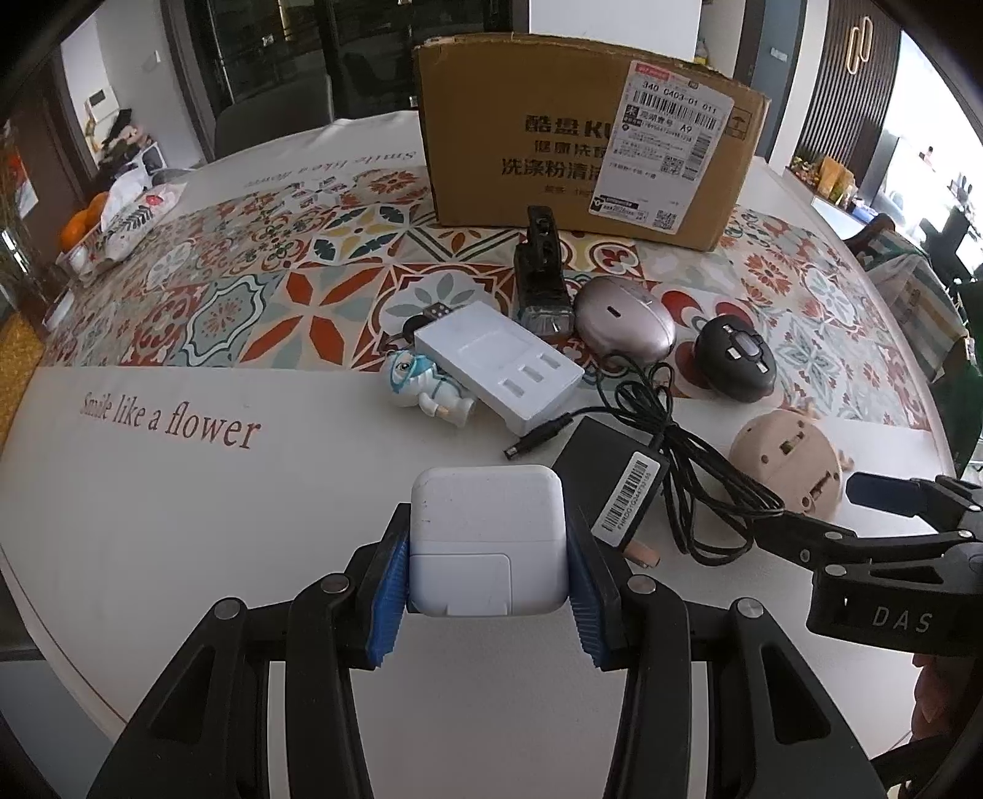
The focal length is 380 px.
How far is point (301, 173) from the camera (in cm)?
37.5
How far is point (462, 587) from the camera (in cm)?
9.0
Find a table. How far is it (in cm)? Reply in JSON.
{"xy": [185, 523], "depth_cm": 15.8}
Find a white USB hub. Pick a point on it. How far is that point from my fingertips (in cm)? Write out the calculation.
Where the fingertips would meet: at (486, 516), depth ~ 13.1 cm
White USB hub: at (498, 366), depth ~ 17.6 cm
Forward = object depth - fingertip depth = 17.6 - 13.1 = 4.5 cm
Right of the fingertips ~ 0.5 cm
Down from the fingertips ~ -5.9 cm
Distance = sqrt(forward**2 + right**2 + down**2) = sqrt(4.5**2 + 0.5**2 + (-5.9)**2) = 7.4 cm
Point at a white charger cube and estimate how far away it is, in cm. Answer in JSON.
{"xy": [489, 544], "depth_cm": 9.5}
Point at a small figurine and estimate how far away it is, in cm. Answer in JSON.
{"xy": [421, 385], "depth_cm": 17.1}
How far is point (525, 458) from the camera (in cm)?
17.4
